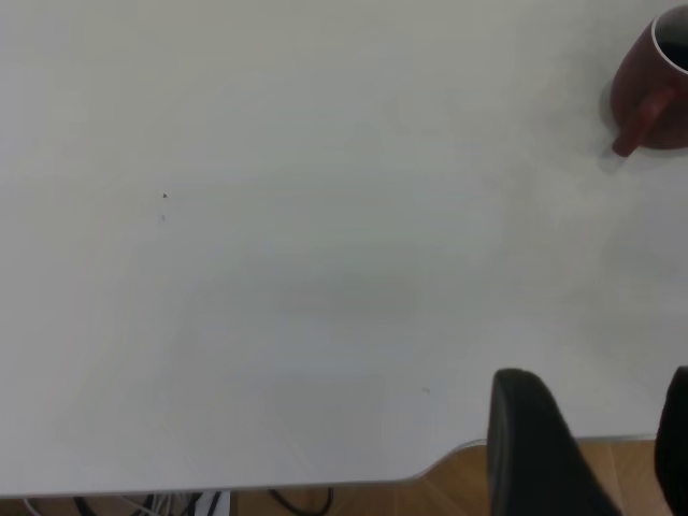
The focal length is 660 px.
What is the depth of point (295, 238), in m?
0.53
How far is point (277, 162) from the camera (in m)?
0.56
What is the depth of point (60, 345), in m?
0.50
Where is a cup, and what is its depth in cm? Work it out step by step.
Pixel: (649, 92)
Endpoints: (648, 26), (648, 147)
Apparent size = 147 - 26 = 121 px
Real size ≈ 10.2 cm
Depth = focal length × real size / apparent size = 660 × 10.2 / 121 = 55.6 cm
